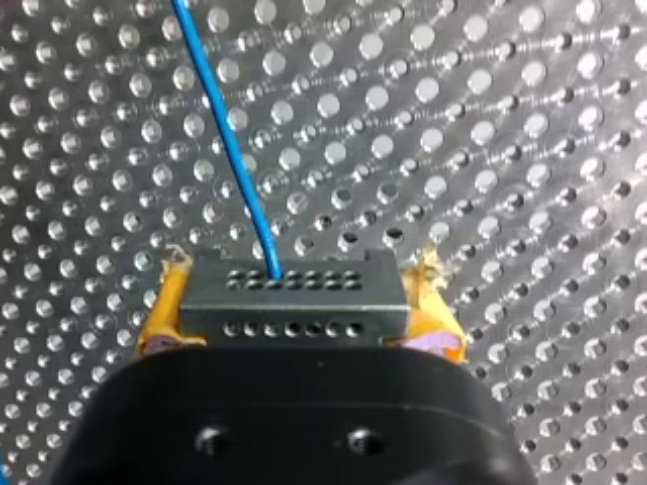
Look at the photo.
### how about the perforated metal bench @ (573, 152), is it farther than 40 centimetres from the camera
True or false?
false

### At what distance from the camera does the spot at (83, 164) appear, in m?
0.28 metres

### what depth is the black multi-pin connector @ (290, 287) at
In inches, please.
5 inches

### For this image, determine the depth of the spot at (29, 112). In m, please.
0.27 metres

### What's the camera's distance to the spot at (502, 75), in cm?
24 centimetres

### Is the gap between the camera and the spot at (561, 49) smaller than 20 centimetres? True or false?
false

